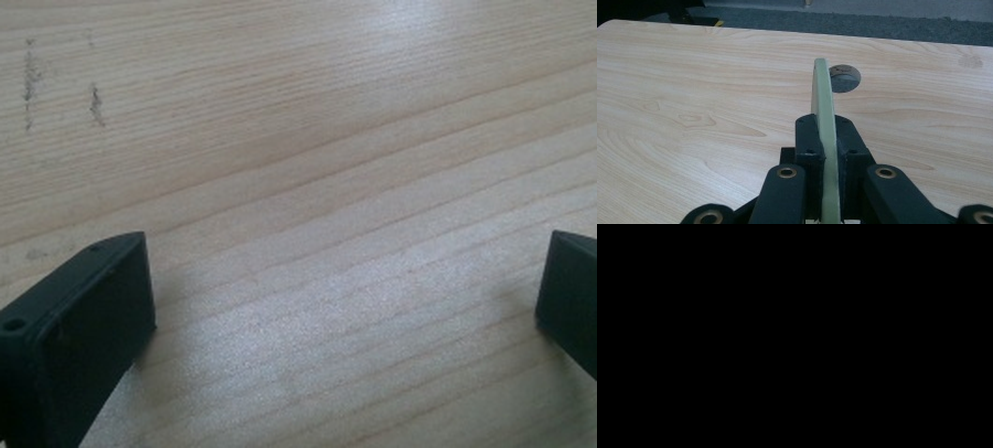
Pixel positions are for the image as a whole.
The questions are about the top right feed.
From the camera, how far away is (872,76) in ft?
0.98

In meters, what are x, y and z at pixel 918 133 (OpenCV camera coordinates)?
(0.127, 0.022, 0.242)

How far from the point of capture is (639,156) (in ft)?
0.97

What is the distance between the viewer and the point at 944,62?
0.29 metres

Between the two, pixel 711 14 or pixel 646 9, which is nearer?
pixel 646 9

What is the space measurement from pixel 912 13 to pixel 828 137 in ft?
4.56

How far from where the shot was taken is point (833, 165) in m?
0.08

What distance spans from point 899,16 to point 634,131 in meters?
1.30

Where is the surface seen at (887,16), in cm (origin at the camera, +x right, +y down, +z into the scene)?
(48.7, -50.4, 125.9)

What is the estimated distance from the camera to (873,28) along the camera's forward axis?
1224 millimetres

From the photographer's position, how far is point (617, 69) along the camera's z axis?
417 millimetres

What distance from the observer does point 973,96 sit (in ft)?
0.83

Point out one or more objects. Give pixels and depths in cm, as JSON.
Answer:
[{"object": "plate", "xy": [825, 152], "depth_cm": 8.4}]

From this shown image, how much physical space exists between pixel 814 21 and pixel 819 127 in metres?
1.37

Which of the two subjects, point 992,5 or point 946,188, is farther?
point 992,5

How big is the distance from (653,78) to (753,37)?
169mm

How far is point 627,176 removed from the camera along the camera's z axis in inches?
11.09
